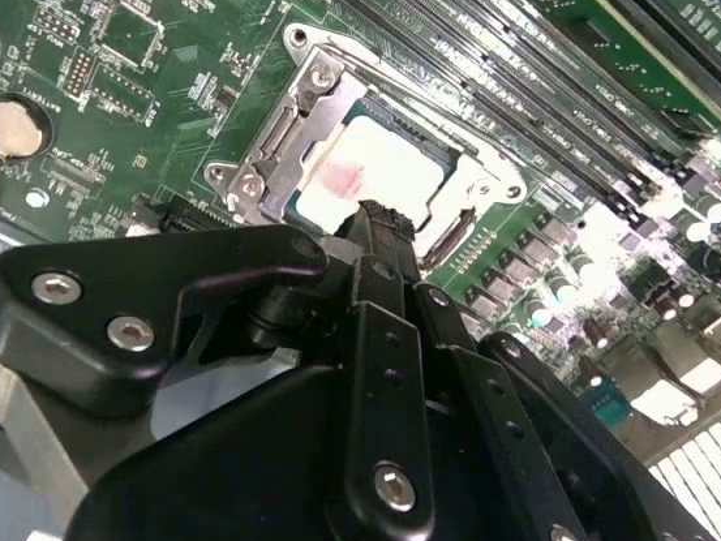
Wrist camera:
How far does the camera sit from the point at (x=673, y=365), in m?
approximately 0.21 m
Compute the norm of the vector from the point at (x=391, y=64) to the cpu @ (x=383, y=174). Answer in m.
approximately 0.04 m
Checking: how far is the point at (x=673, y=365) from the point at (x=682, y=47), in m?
approximately 0.12 m
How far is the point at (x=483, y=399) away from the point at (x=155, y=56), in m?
approximately 0.15 m
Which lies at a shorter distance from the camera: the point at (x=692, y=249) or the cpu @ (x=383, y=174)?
the cpu @ (x=383, y=174)
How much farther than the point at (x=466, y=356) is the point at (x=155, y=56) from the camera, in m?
approximately 0.06 m
